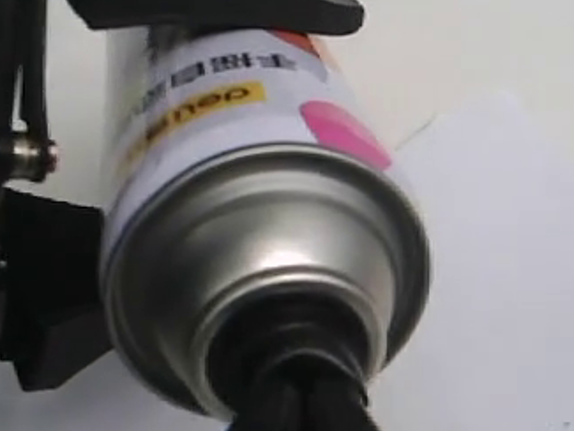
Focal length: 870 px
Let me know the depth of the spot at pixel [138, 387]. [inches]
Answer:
about 11.0 in
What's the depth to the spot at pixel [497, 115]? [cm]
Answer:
about 31.3 cm
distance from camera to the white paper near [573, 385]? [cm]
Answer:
about 25.2 cm
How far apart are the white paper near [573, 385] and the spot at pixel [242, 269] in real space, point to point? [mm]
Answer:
about 160 mm
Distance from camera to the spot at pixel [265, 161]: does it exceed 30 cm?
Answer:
no
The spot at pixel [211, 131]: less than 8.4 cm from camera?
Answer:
no
